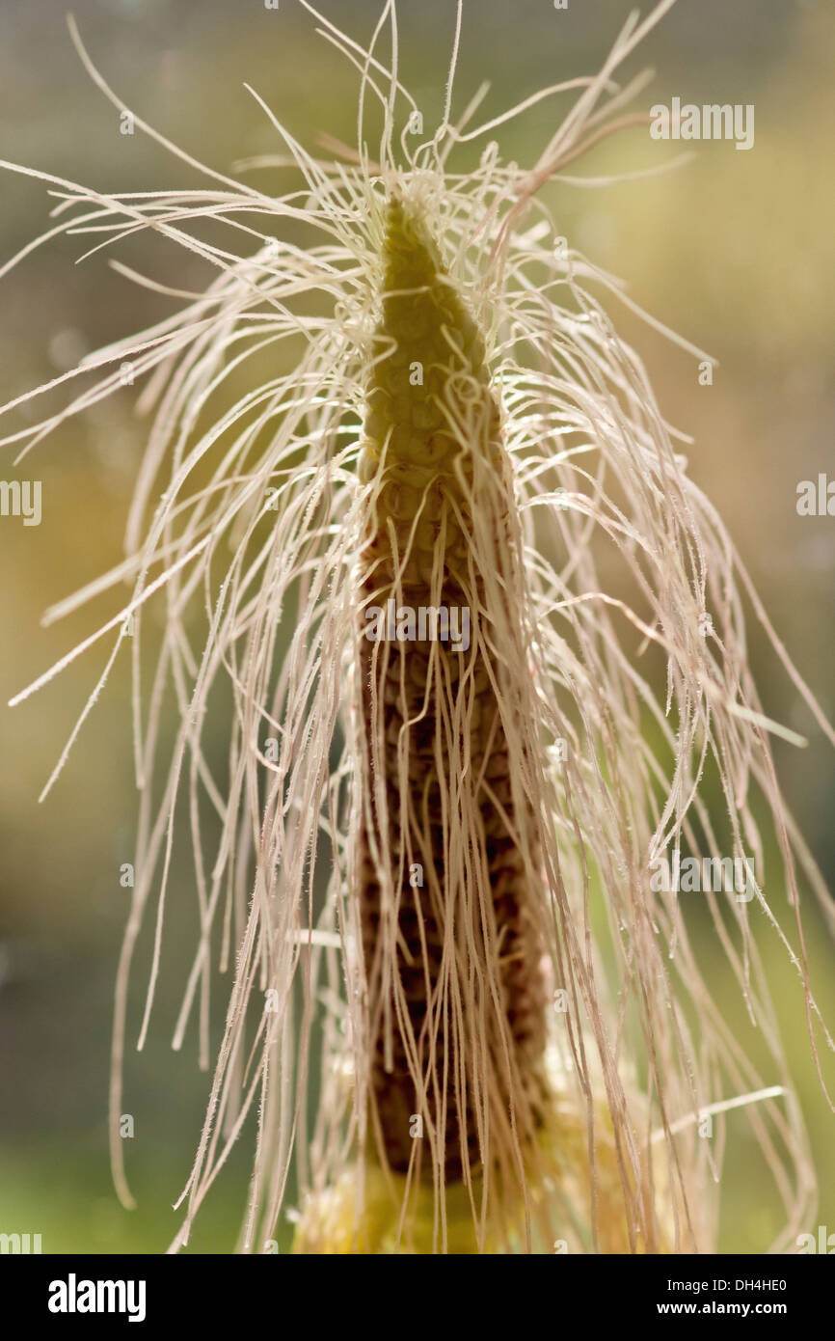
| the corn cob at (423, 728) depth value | 248 mm |
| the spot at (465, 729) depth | 245 mm |
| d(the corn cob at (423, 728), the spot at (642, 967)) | 57 mm |
